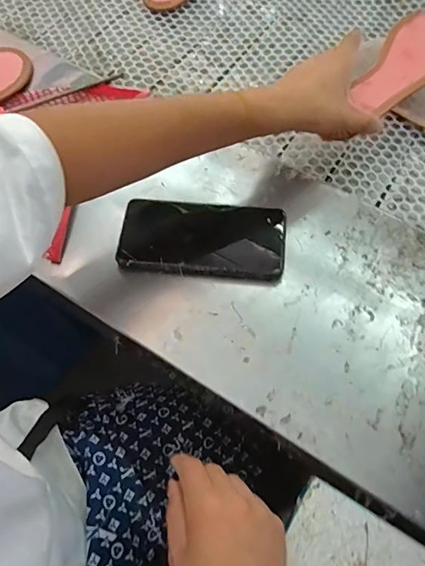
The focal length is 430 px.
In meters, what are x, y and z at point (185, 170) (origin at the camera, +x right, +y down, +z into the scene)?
(-0.029, -0.123, 0.482)

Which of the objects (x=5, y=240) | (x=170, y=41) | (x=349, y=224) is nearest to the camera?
(x=5, y=240)

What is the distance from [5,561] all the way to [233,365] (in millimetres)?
210

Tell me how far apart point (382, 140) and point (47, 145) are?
0.380 m

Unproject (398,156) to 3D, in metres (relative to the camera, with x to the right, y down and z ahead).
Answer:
(0.220, -0.149, 0.500)

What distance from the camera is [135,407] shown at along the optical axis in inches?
20.19

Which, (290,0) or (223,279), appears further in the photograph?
(290,0)

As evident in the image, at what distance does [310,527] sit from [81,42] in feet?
2.129

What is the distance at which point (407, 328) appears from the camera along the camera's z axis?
391 millimetres

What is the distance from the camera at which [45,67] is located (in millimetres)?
576

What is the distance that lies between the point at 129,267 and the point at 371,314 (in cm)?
23.6

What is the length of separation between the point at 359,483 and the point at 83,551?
25.7 cm

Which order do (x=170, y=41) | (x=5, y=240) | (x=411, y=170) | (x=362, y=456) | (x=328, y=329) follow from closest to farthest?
(x=5, y=240), (x=362, y=456), (x=328, y=329), (x=411, y=170), (x=170, y=41)

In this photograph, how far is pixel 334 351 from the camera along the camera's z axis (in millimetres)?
387

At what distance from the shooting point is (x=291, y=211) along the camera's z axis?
452 mm

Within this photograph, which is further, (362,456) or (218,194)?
(218,194)

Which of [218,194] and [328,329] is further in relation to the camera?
[218,194]

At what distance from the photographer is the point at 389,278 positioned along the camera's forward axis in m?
0.413

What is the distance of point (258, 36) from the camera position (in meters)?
0.615

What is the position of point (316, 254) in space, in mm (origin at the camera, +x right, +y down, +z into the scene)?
(105, -29, 432)

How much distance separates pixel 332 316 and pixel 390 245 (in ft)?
0.318

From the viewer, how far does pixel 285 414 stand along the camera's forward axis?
0.364 meters

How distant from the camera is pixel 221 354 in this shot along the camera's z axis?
15.40 inches
